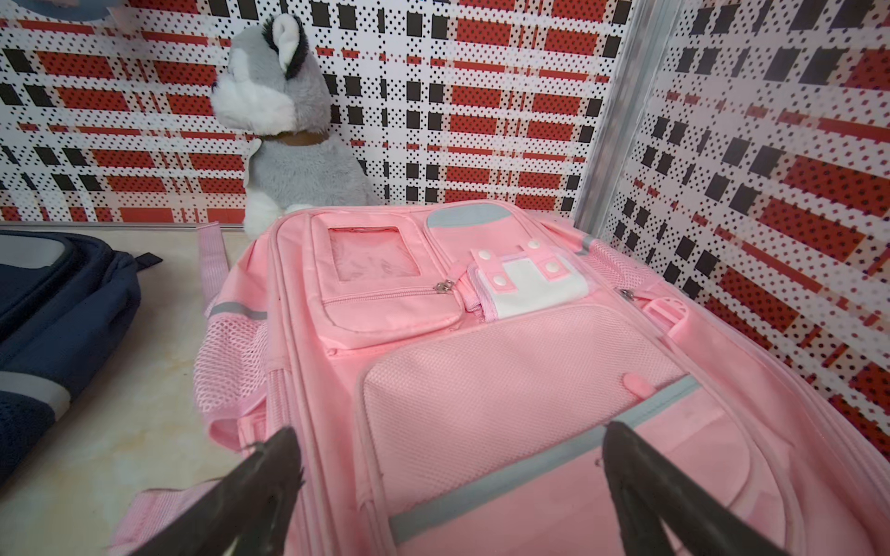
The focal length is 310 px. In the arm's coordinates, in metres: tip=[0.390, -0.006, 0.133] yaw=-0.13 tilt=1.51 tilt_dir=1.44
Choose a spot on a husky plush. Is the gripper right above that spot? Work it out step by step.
Husky plush: pixel (289, 121)
Where the gripper would land: (437, 546)
Offset right in the image ≈ -0.174 m
Offset up in the image ≈ 0.309 m
Image right, in the arm's axes = (cos(yaw), sin(yaw)) = (cos(-0.13), sin(-0.13)) = (0.992, -0.130)
Image up, in the arm's axes = (-sin(yaw), cos(yaw)) = (0.130, 0.992)
Move = offset right × image right + offset up × image up = -0.174 × (0.992, -0.130) + 0.309 × (0.130, 0.992) = (-0.132, 0.329) m
Target = tip + move = (0.390, -0.006) + (-0.132, 0.329) = (0.258, 0.323) m
Distance to move = √((-0.132)² + 0.329²) = 0.354 m
Lined up (within 0.02 m)? 0.354 ≥ 0.02, so no
